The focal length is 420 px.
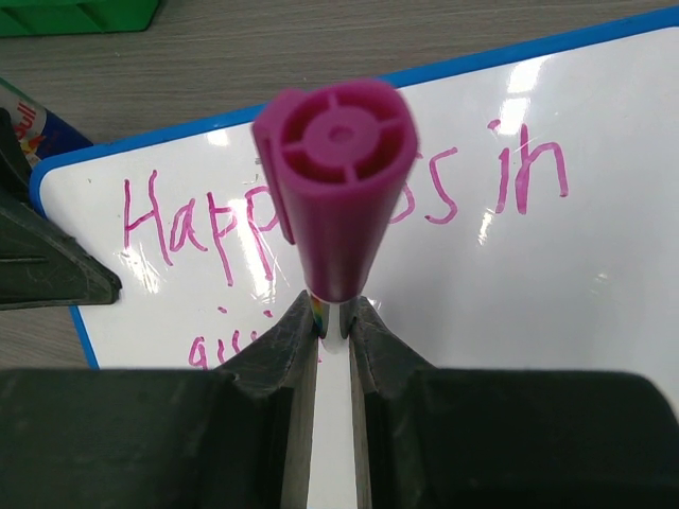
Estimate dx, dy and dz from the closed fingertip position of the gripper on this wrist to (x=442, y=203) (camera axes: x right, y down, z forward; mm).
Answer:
(42, -38, 12)

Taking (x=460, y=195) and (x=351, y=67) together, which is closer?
(x=460, y=195)

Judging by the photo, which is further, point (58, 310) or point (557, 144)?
point (58, 310)

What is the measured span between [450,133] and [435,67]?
0.024 metres

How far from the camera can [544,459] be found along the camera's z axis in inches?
1.19

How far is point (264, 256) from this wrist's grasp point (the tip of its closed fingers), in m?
0.052

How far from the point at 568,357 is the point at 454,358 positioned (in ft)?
0.146

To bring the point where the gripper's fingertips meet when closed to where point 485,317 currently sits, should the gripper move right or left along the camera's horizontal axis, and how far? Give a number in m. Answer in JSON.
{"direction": "right", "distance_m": 0.062}

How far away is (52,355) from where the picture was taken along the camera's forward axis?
34.2cm

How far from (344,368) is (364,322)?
8.8 centimetres

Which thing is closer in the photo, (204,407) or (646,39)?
(204,407)

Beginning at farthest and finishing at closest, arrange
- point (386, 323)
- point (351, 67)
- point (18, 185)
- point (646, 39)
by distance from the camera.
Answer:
point (351, 67), point (18, 185), point (386, 323), point (646, 39)

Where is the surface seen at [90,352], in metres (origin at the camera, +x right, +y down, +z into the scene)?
(-0.140, 0.055, 0.230)

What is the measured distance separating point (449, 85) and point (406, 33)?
0.754 feet

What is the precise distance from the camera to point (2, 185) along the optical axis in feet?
0.697

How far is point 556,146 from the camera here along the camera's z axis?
14.7cm

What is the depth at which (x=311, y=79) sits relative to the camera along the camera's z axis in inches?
14.06

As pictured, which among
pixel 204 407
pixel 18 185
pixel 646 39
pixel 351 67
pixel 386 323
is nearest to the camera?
pixel 204 407

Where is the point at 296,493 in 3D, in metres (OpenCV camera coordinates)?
(-0.009, 0.047, 0.081)

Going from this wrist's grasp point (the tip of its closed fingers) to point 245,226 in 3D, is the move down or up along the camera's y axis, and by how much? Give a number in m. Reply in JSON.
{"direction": "up", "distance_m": 0.030}

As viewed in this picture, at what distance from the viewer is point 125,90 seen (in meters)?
0.426

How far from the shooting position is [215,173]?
18.2 cm

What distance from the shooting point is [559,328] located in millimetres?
164

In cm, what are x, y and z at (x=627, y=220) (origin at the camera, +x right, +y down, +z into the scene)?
(10.3, -1.2, 14.7)

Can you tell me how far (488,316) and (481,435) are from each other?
0.484 feet

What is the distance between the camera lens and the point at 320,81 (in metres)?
0.354

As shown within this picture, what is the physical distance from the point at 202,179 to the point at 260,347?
0.372 feet
